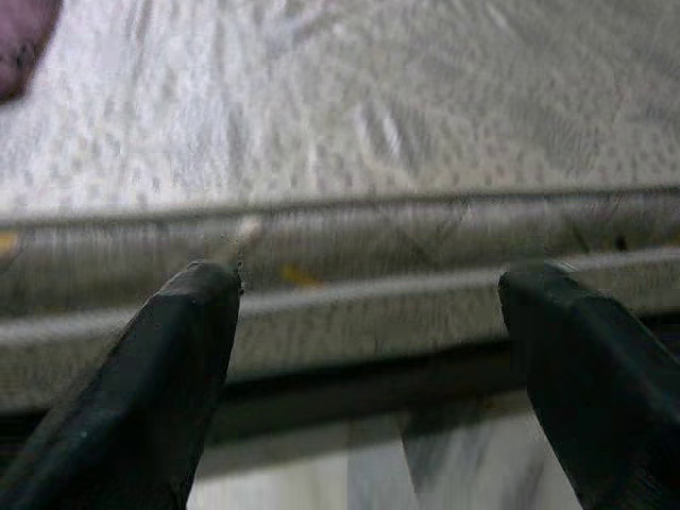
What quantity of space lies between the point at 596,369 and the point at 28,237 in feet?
1.00

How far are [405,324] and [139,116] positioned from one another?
0.941 ft

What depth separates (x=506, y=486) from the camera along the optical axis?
0.63 meters

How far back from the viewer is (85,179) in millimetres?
294

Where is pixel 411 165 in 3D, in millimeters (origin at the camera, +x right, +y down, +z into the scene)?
(58, -70, 351)

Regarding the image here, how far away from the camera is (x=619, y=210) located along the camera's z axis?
37.2 cm

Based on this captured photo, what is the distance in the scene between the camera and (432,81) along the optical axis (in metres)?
0.43

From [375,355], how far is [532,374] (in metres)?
0.37

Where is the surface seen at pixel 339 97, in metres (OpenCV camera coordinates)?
(-0.001, -0.140, 0.393)

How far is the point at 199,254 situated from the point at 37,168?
0.12 metres

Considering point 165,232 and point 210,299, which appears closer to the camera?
point 210,299

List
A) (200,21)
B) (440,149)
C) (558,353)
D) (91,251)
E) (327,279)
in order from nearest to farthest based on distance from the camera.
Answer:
(558,353), (91,251), (327,279), (440,149), (200,21)

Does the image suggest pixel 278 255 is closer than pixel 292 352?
Yes

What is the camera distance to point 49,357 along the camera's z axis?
320 mm

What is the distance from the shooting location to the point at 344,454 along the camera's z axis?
24.27 inches

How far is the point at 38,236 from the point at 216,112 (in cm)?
16.2

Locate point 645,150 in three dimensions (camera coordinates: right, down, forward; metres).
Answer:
(0.292, -0.097, 0.414)

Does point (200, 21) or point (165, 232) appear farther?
point (200, 21)

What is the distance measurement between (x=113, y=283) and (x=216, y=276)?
0.23 m

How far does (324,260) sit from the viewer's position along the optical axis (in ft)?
1.05

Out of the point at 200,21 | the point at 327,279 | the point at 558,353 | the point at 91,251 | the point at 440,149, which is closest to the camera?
the point at 558,353

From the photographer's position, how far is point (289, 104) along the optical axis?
376 mm

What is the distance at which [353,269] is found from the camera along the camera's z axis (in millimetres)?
331
